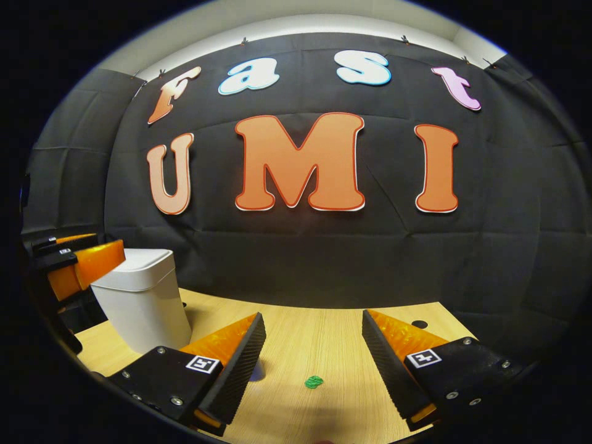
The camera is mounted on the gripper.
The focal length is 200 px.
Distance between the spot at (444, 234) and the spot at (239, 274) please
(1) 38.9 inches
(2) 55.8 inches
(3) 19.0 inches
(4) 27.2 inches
4
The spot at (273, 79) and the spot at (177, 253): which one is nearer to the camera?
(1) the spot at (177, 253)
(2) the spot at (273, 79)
2
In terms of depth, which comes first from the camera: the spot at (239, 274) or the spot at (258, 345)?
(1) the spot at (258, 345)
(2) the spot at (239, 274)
1
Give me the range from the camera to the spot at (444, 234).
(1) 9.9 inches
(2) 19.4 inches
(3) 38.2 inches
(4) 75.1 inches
2
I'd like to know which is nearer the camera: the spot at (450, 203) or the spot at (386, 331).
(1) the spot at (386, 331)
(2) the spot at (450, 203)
1
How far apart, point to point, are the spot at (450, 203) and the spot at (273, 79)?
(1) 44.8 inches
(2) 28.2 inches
2
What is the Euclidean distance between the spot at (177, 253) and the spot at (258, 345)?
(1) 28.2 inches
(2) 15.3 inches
1
